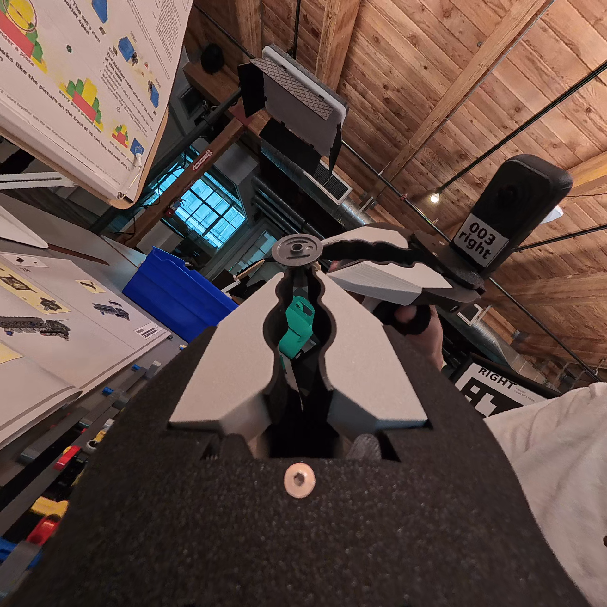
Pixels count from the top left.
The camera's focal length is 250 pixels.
So how far away from us is the spot at (555,143) in this picture, in inches? Use a full sentence.
The camera is separated from the spot at (555,143) by 85.4 inches.
Which is closer to where the photo was taken from, the spot at (262,446) or the spot at (563,187)? Use a full sentence.
Weighing the spot at (262,446) against the spot at (563,187) for camera distance, the nearer is the spot at (563,187).
Please report the distance between the lens and the spot at (535,396). Report lengths in inches. Use a full sentence.
Seen from the camera, the spot at (535,396) lies at a depth of 25.0 inches.
Depth difference? the spot at (383,100) vs. the spot at (59,184). Report lengths in inches. Use a full sentence.
The spot at (383,100) sits deeper in the scene than the spot at (59,184), by 98.4 inches.
camera to the spot at (15,431) distance pls
Report lengths in inches. Use a full sentence.
The range from the camera to the spot at (15,431) is 5.4 inches.
Tell me how far it is between the spot at (262,446) and the spot at (15,431). Report lengths in inches. Use a full sentence.
The spot at (262,446) and the spot at (15,431) sit about 8.0 inches from each other.
how far the spot at (555,143) from the spot at (563,187)
Report lengths in inches. Use a full sentence.
The distance from the spot at (555,143) to the spot at (563,187) is 122.0 inches.
